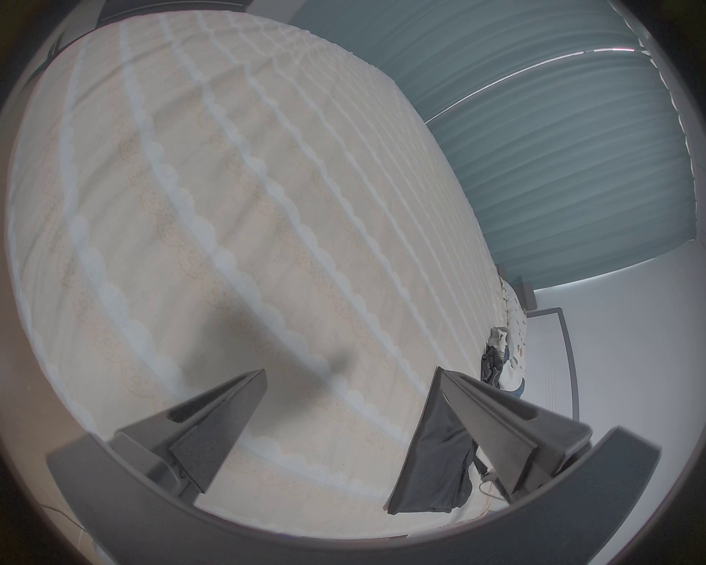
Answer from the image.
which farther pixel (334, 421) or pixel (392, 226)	Pixel (392, 226)
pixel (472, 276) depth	57.9 cm
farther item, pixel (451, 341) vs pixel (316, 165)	Pixel (451, 341)
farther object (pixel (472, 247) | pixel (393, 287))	Pixel (472, 247)
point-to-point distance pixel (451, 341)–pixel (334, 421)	29.7 cm
